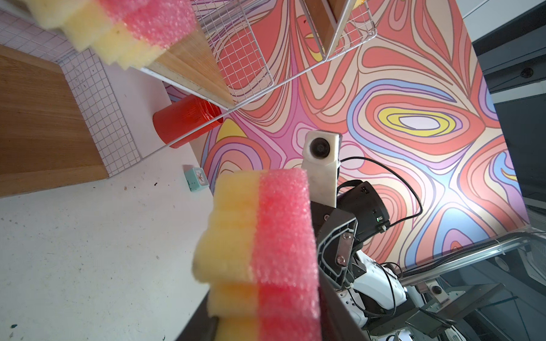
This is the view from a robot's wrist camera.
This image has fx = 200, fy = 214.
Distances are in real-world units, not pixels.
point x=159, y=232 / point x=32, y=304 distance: 19.9 centimetres
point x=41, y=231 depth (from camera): 23.9 centimetres
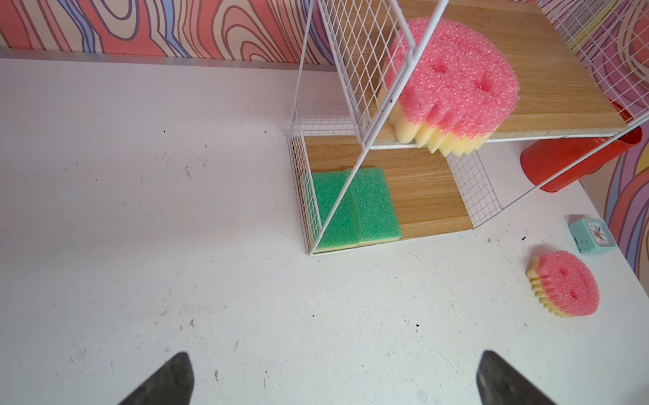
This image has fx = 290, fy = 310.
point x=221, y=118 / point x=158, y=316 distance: 29.4 centimetres
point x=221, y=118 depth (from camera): 49.0 centimetres
